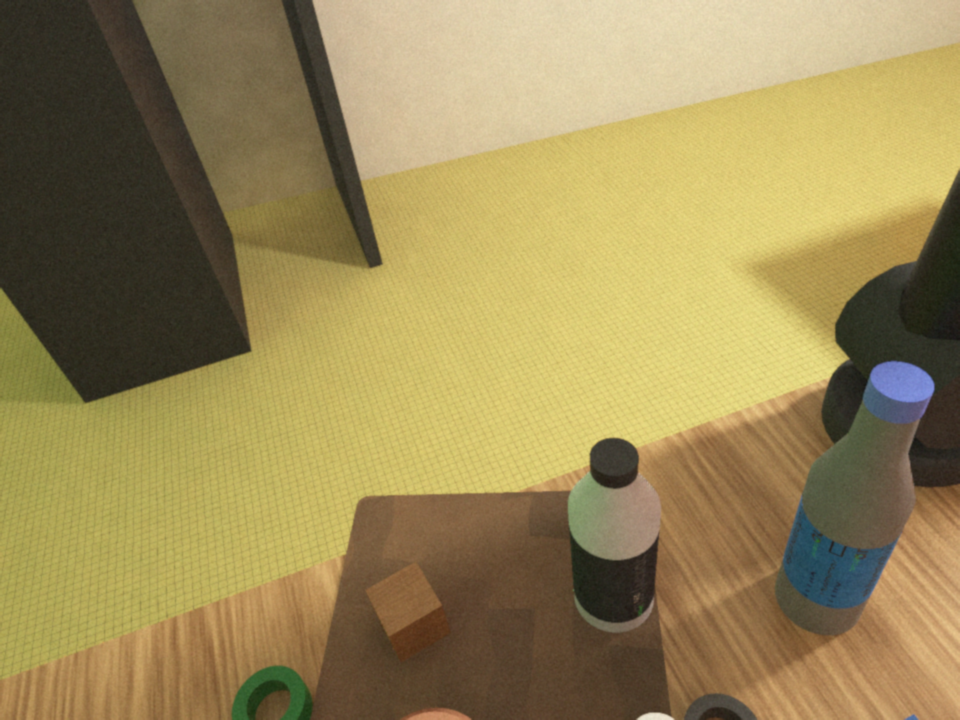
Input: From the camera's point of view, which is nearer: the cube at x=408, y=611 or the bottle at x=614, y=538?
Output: bottle
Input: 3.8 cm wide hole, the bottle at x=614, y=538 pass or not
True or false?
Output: false
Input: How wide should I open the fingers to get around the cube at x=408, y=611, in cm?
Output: 4.4
